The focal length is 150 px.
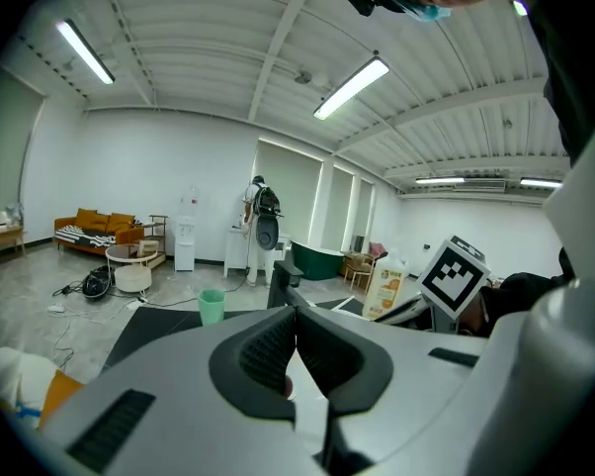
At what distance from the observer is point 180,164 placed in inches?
89.95

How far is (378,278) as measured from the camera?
0.508 meters

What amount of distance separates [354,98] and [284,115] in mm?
1411

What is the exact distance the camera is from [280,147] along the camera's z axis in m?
3.138

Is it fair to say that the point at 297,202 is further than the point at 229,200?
Yes

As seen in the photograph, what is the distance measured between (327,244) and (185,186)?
3629 mm

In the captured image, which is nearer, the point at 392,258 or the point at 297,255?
the point at 392,258

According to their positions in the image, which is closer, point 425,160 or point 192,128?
point 192,128

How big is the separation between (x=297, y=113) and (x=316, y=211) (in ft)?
7.402

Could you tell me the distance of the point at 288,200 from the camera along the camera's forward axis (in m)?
3.439

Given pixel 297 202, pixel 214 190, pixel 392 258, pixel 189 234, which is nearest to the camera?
pixel 392 258

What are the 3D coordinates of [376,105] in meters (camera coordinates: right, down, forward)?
(1.279, -2.133, 1.758)

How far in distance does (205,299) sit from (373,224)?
16.622ft

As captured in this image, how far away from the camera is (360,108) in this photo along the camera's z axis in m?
1.927

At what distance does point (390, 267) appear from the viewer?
481 millimetres

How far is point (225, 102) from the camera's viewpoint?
6.849 ft

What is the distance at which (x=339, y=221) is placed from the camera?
4115 mm

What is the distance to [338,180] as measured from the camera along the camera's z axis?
12.792 feet

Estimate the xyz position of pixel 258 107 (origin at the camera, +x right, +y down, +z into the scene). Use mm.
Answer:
(-747, -2498, 2252)

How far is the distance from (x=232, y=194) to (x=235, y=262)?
1.383 metres

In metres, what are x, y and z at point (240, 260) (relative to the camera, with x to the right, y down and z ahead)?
(-0.990, 0.401, 2.505)

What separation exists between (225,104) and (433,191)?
6.519 metres

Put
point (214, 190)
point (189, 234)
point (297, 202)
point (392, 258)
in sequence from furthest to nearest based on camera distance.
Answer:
point (297, 202), point (214, 190), point (189, 234), point (392, 258)
